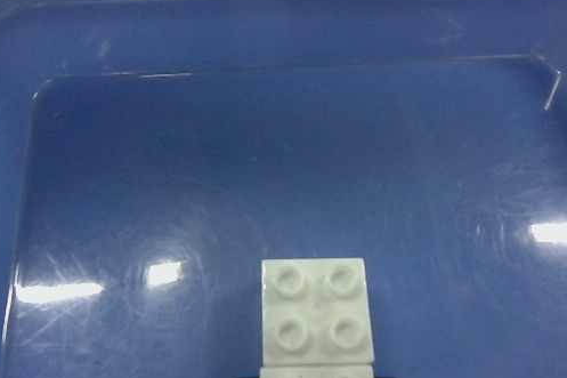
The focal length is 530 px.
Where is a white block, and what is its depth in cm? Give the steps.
Location: (316, 323)
Edge pixels: (263, 312), (368, 310)
Apparent span = √((368 − 263)² + (312 − 310)²) = 105 px
Real span ≈ 3.1 cm
Depth = focal length × real span ÷ apparent span = 530 × 3.1 ÷ 105 = 15.6 cm
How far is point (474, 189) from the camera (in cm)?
20.1
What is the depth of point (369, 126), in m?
0.21
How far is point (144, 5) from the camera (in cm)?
19.7
